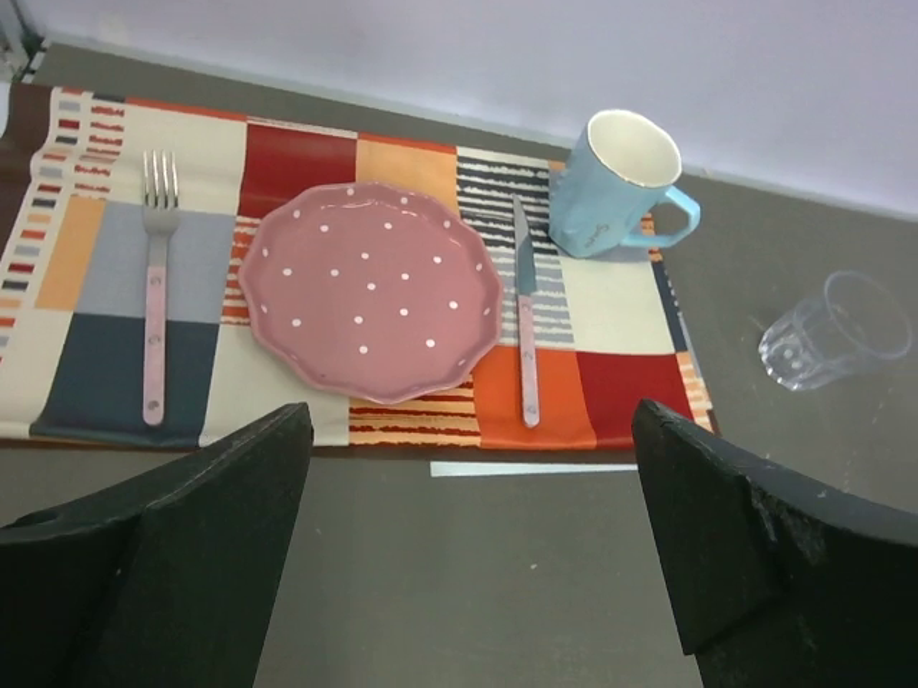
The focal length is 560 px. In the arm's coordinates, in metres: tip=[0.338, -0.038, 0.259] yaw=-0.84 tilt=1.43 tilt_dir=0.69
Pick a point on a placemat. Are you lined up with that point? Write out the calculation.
Placemat: at (610, 333)
Where the gripper would land if lowered vertically: (366, 573)
Gap right in the image ≈ 0.187 m
Gap up in the image ≈ 0.200 m
Image right, in the arm's axes = (cos(yaw), sin(yaw)) = (cos(-0.84), sin(-0.84)) = (0.667, -0.745)
Image up, in the arm's axes = (-sin(yaw), cos(yaw)) = (0.745, 0.667)
Move = gap right × image right + gap up × image up = 0.187 × (0.667, -0.745) + 0.200 × (0.745, 0.667) = (0.274, -0.006) m
Target = tip + move = (0.338, -0.038) + (0.274, -0.006) = (0.612, -0.044) m
Length of the move = √(0.274² + (-0.006)²) = 0.274 m
Lined up (within 0.02 m)? 0.274 ≥ 0.02, so no
